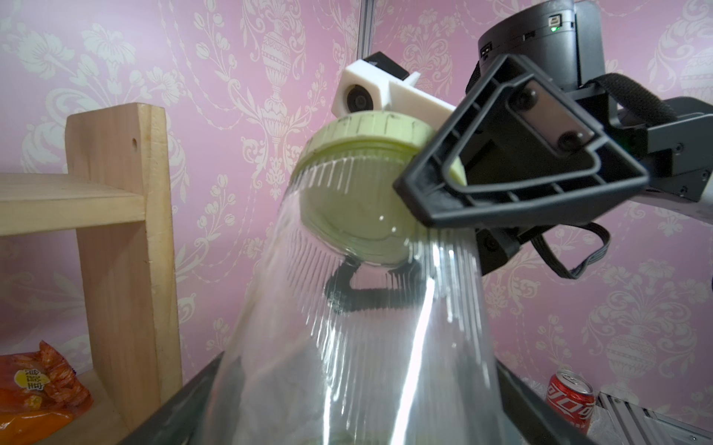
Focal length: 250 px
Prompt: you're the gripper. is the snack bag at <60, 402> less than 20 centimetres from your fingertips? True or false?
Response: False

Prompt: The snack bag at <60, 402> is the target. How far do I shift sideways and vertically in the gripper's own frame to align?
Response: Left: 26.4 centimetres, then down: 15.2 centimetres

